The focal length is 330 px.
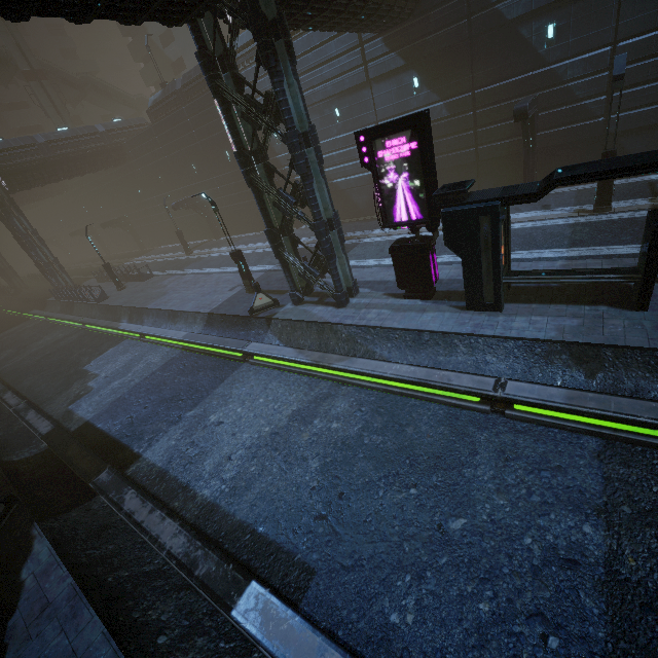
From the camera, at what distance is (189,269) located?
28.2m

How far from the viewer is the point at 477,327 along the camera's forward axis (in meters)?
10.2

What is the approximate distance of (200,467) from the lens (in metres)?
10.1

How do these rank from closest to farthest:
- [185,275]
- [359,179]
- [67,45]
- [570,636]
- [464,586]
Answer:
1. [570,636]
2. [464,586]
3. [359,179]
4. [185,275]
5. [67,45]

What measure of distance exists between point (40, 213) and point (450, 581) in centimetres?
8356

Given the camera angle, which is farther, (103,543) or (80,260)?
(80,260)

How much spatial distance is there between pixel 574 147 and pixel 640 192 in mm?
4334

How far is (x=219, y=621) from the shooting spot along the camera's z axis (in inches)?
254

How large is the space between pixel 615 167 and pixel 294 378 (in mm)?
10914

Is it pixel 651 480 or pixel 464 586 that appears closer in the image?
pixel 464 586

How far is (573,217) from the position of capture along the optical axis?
15.0m

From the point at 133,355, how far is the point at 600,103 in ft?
90.7

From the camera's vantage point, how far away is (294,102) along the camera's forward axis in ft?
35.8

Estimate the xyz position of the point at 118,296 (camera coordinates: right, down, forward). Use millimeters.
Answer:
(-17524, -2699, 27422)

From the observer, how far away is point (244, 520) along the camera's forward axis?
8.20m

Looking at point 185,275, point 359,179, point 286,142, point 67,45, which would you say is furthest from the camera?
point 67,45

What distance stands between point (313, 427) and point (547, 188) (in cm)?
917

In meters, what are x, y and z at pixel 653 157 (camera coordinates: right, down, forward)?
(7.24, -3.82, 7.34)

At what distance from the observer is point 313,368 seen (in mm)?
12398

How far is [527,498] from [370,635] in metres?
4.00

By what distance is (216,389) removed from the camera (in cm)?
1353

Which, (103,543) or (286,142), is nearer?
(103,543)

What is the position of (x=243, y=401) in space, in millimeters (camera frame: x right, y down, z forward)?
(-3215, 2714, 12320)
